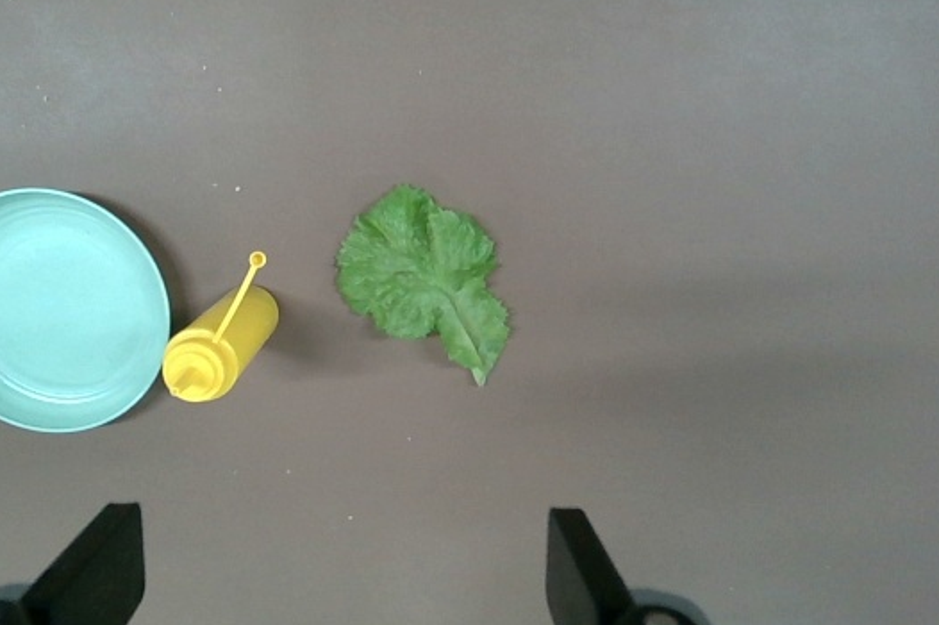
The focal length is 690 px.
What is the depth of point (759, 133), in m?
0.53
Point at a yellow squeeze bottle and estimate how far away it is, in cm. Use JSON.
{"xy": [222, 349], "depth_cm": 41.8}
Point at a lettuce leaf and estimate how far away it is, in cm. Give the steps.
Position in the image: (425, 279)
Endpoints: (348, 231), (508, 318)
Span in the image = sqrt((508 - 348)^2 + (318 - 231)^2) = 182 px
Real span ≈ 14.5 cm
Depth = focal length * real span / span in the image = 690 * 14.5 / 182 = 55.0 cm
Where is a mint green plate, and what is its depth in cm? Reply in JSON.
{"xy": [45, 309], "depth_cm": 56.2}
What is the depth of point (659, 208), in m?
0.54
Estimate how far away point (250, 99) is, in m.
0.53
